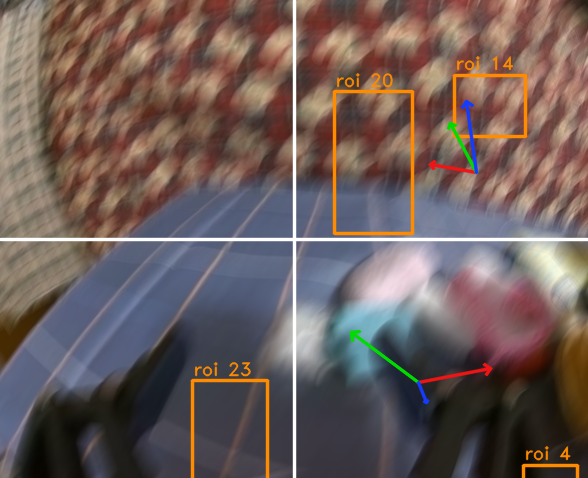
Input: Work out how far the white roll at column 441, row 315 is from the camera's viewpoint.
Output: Approximately 0.163 m
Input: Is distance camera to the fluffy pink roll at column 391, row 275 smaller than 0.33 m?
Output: Yes
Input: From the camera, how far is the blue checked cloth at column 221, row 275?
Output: Approximately 0.253 m
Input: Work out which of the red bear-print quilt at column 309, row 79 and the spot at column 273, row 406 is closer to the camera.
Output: The spot at column 273, row 406
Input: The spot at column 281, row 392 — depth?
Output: Approximately 0.145 m
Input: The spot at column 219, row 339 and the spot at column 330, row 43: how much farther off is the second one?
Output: Approximately 0.141 m
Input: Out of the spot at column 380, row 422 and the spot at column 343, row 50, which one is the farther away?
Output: The spot at column 343, row 50
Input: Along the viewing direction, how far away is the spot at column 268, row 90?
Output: Approximately 0.387 m
